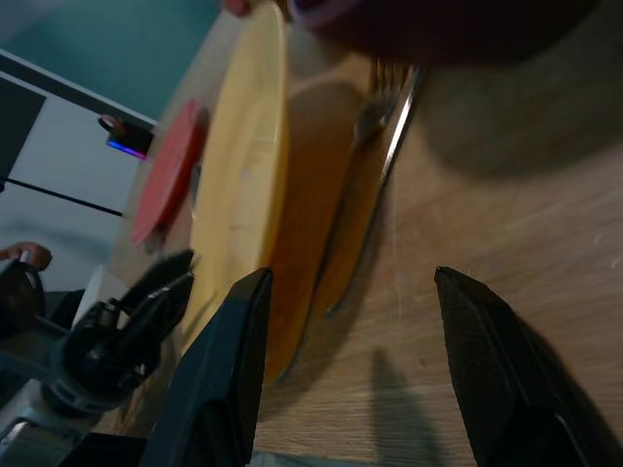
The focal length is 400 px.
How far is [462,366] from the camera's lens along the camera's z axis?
0.09 m

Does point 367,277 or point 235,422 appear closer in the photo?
point 235,422

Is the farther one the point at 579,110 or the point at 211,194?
the point at 211,194

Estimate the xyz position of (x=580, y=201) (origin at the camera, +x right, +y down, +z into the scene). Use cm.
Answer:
(6.8, -0.6, 9.9)

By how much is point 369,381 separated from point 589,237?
84 millimetres

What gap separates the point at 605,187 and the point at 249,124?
17.7cm

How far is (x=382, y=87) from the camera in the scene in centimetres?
18.3

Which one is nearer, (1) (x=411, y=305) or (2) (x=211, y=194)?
(1) (x=411, y=305)

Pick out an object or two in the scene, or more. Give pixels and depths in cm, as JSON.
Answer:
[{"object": "fork", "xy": [369, 122], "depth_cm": 18.3}]

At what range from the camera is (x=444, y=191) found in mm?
138

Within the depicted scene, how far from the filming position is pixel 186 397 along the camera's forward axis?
0.215 ft

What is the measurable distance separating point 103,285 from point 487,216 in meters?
0.51

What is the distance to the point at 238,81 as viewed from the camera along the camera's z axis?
0.821ft

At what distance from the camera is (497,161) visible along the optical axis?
12.3cm

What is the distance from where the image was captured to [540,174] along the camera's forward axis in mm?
110

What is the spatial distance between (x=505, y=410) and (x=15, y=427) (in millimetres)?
318

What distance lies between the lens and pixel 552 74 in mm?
115

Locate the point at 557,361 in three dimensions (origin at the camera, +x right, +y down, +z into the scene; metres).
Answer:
(0.058, 0.032, 0.092)
